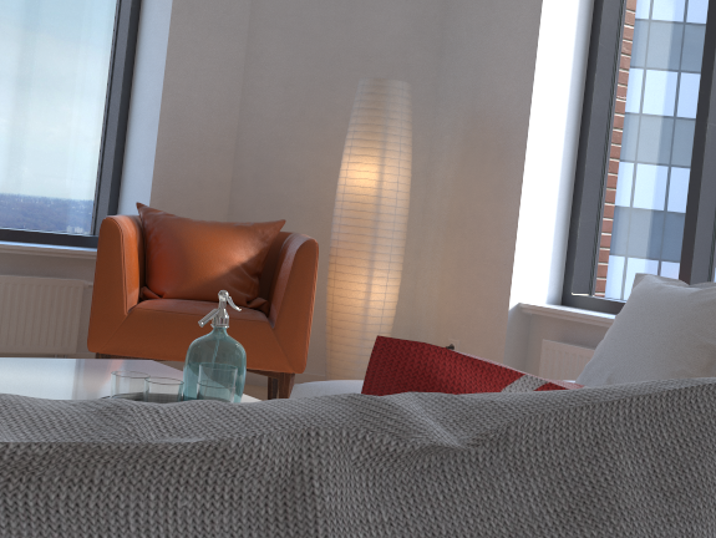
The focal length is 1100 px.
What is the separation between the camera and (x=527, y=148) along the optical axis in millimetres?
4991

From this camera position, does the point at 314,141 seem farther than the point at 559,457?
Yes

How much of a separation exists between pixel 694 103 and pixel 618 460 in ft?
15.4

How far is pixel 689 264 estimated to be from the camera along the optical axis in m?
4.70

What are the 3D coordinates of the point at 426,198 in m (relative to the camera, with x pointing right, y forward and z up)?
(0.34, 5.50, 0.35)

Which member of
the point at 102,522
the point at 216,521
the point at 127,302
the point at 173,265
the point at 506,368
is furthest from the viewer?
the point at 173,265

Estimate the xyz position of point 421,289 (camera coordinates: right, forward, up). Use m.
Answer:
(0.31, 5.49, -0.10)

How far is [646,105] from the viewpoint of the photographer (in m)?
5.06

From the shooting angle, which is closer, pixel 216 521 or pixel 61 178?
pixel 216 521

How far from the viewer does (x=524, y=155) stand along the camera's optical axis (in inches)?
197

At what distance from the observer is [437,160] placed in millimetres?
5447

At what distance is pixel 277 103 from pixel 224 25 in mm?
475

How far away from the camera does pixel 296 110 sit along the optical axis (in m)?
5.57

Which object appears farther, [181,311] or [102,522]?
[181,311]

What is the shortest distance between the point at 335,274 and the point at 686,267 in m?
1.53

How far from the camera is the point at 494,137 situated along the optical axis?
16.9 ft

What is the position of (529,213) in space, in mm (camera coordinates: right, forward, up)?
(777, 5043, 253)

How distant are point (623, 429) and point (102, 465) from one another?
0.70 ft

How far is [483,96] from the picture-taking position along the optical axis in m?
5.22

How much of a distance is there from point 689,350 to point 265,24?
10.9 ft

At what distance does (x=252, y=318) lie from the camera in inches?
173

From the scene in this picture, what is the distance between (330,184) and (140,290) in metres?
1.27

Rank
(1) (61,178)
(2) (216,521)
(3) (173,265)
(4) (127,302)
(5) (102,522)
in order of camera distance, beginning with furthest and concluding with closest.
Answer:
(1) (61,178) > (3) (173,265) > (4) (127,302) > (2) (216,521) > (5) (102,522)
